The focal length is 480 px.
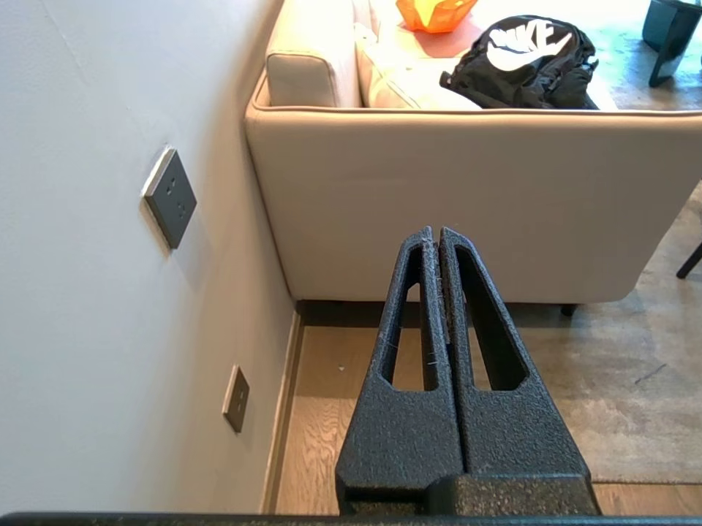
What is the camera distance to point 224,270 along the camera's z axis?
0.751 meters

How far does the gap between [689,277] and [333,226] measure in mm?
1112

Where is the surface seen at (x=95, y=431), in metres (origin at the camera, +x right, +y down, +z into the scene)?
(-0.223, 0.148, 0.438)

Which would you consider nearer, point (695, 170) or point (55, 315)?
point (55, 315)

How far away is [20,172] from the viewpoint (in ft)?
1.154

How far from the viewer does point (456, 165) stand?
850 millimetres

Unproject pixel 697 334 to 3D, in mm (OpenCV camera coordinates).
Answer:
(950, 197, 1209)

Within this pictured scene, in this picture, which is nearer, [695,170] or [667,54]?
[695,170]

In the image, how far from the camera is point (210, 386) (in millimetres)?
703

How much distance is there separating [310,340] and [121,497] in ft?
2.715

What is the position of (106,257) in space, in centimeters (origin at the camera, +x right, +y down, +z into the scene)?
(-21.8, -0.5, 45.0)

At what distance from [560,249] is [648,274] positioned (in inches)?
22.59

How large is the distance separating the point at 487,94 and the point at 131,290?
96.1 centimetres

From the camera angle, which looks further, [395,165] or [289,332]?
[289,332]

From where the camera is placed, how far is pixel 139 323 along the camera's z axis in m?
0.508

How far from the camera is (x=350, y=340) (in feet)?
4.235

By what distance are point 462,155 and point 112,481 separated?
685 mm

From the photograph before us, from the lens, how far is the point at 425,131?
804 millimetres

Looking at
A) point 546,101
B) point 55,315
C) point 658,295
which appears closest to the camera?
point 55,315

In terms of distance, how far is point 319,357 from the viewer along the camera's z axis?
126.5 cm

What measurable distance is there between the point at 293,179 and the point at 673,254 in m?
1.221

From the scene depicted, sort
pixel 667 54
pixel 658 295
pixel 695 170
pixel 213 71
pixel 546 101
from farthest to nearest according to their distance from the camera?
pixel 667 54 > pixel 658 295 > pixel 546 101 > pixel 695 170 > pixel 213 71

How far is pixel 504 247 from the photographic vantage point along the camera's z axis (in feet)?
3.291
